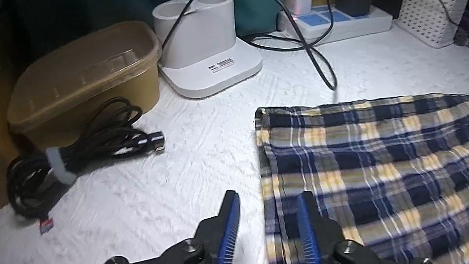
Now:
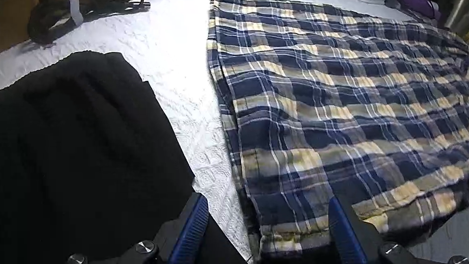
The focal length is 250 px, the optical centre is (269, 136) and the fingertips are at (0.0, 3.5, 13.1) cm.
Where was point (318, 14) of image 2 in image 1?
[408, 119]
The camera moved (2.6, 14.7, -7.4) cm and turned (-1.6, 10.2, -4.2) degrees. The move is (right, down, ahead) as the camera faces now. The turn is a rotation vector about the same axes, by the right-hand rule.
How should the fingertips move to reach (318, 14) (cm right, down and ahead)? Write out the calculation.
In image 1: (408, 119)
Lens distortion: too large to triangulate
Depth by eye ~ 29.7 cm
Right of the camera ~ 6.5 cm
Down from the camera ~ -16.0 cm
Offset = (right, down, depth) - fingertips = (6.5, -16.0, 29.7) - (0.0, 3.5, 13.1) = (6.5, -19.5, 16.6) cm
Is that point where the fingertips would close? no
